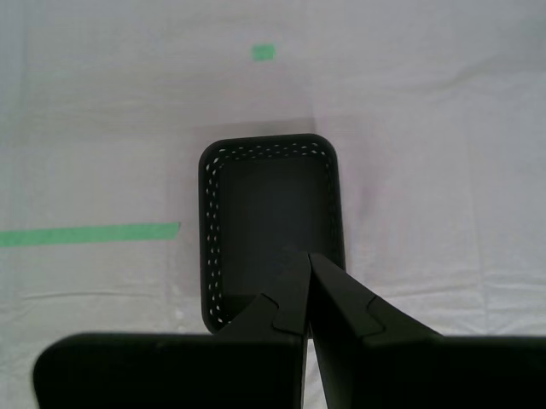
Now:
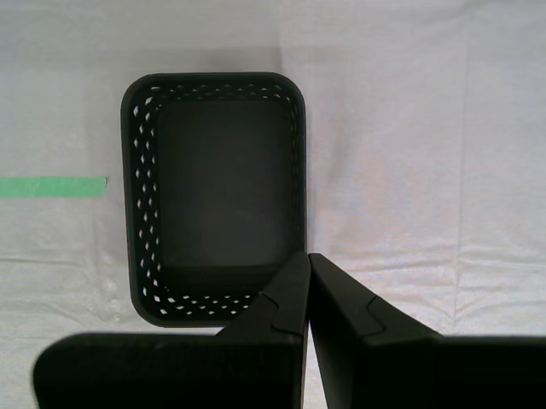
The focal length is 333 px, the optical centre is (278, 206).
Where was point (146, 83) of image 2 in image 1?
[217, 146]
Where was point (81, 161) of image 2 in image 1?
[160, 210]
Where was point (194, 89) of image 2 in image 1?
[250, 150]
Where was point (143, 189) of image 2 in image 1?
[211, 228]
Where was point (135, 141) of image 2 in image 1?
[207, 190]
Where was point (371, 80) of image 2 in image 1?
[388, 137]
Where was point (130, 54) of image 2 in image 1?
[200, 129]
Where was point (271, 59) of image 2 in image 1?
[308, 125]
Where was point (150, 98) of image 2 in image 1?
[217, 158]
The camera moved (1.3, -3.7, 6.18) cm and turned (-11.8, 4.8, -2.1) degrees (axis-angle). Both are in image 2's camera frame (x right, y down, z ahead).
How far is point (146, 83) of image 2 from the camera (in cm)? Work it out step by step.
Same point in image 1: (217, 146)
Lens distortion: small
Without the rotation = (217, 146) rotated by (11.8, -4.8, 2.1) degrees = (186, 66)
Disparity in x = 186 - 146 = 40 px
Pixels from centre = 186 - 278 = -92 px
Depth = (focal length × move right - pixels from centre × move ahead) / disparity = (333 × 1.3 - (-92) × 6.18) / 40 = (432.9 - (-568.56)) / 40 = 1001.46 / 40 = 25.0 cm
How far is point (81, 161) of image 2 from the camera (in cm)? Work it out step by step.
Same point in image 1: (160, 210)
Lens distortion: small
Without the rotation = (160, 210) rotated by (11.8, -4.8, 2.1) degrees = (126, 134)
Disparity in x = 126 - 81 = 45 px
Pixels from centre = 126 - 278 = -152 px
Depth = (focal length × move right - pixels from centre × move ahead) / disparity = (333 × 1.3 - (-152) × 6.18) / 45 = (432.9 - (-939.36)) / 45 = 1372.26 / 45 = 30.5 cm
